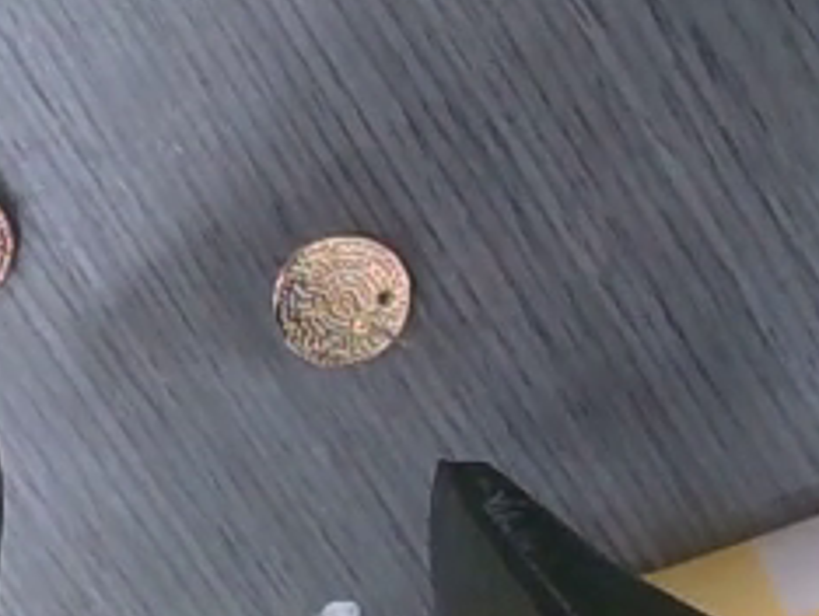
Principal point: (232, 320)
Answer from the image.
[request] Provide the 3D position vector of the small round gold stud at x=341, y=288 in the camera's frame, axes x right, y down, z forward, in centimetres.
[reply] (1.2, -0.4, 15.5)
